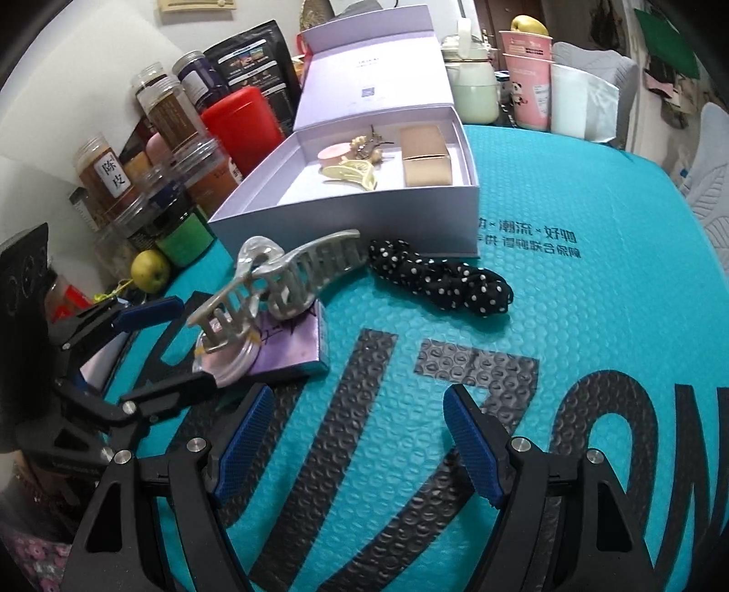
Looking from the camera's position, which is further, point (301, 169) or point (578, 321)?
point (301, 169)

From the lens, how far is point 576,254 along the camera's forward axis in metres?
0.16

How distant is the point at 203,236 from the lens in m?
0.29

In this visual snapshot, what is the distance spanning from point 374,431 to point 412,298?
87mm

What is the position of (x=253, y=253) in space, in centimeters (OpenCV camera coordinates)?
(-7.0, -3.8, 17.5)

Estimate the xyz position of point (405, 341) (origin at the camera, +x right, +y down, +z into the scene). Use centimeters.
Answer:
(2.7, 1.8, 16.2)

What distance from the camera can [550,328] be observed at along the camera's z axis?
0.14 m

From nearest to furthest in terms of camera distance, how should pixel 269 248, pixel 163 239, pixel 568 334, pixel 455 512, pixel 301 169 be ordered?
pixel 455 512
pixel 568 334
pixel 269 248
pixel 163 239
pixel 301 169

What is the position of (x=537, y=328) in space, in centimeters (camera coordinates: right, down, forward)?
(10.6, 1.0, 14.2)

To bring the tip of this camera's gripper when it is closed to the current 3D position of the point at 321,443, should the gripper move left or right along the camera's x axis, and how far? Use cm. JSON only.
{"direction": "left", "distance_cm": 2.1}

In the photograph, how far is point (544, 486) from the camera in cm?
5.1

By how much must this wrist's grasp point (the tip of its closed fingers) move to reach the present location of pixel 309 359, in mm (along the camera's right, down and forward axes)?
(-29, -9, 24)

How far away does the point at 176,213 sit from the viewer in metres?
0.25

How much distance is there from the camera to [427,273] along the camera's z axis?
15.8cm

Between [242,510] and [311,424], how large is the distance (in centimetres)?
7.0

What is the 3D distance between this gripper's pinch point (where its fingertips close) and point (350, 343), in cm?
4.6

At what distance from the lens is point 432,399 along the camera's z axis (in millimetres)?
138

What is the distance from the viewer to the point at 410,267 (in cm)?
16.6

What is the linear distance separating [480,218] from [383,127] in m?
0.20

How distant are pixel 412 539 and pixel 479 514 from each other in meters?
0.03

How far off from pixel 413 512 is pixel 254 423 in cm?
8.5

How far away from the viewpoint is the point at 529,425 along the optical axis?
0.11 m

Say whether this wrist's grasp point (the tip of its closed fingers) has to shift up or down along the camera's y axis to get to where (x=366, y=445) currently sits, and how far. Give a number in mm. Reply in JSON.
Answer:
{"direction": "down", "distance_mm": 32}

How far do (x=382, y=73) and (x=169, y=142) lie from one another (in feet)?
1.00

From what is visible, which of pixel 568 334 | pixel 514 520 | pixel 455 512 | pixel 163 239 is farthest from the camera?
pixel 163 239

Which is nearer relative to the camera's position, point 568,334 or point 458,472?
point 458,472

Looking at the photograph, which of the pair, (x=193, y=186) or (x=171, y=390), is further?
(x=193, y=186)
